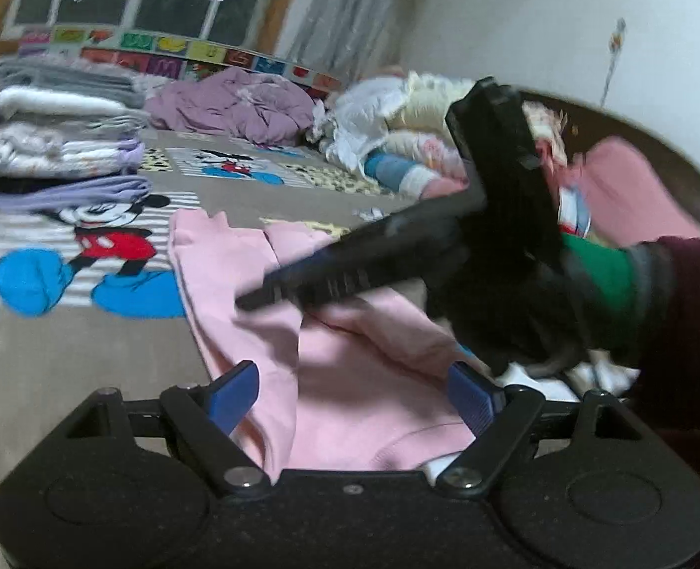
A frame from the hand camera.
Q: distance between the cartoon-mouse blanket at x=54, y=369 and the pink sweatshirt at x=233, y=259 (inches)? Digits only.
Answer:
7.7
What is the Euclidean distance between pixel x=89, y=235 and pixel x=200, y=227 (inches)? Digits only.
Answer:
5.0
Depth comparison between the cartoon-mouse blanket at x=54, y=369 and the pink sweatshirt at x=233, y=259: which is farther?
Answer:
pink sweatshirt
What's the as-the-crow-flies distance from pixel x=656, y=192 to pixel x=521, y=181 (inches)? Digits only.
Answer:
43.3
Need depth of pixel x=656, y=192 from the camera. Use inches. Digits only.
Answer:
31.7
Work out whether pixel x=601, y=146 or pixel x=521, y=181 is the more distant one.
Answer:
pixel x=601, y=146
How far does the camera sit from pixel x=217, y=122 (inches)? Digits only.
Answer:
51.0
